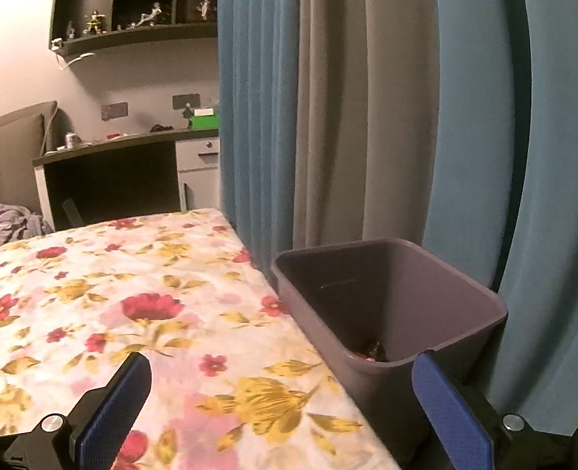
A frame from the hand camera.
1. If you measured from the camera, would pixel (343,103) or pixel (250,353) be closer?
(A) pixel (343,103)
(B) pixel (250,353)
B
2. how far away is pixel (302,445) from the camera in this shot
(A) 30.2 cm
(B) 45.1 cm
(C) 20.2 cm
C
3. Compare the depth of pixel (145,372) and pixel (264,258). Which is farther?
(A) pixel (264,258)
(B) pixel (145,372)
A
